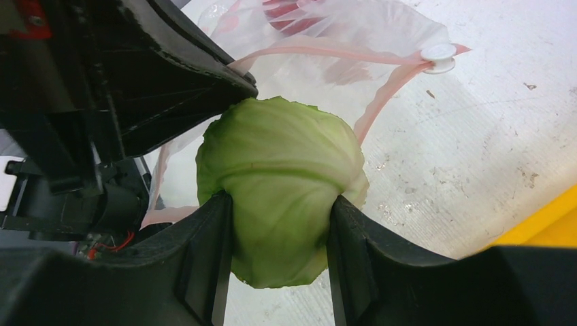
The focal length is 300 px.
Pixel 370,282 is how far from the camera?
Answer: approx. 0.070 meters
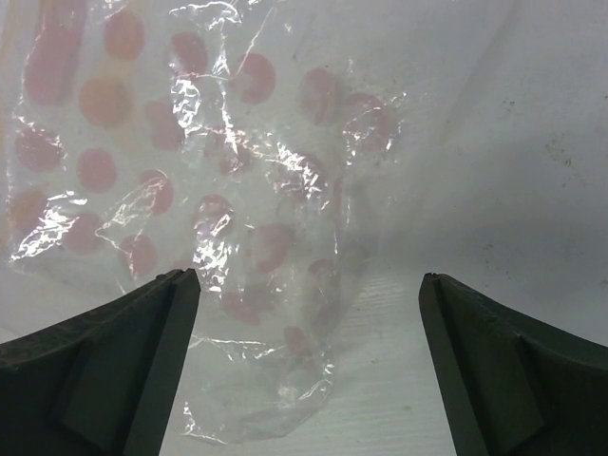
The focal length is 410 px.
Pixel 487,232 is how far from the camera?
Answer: approx. 0.197 meters
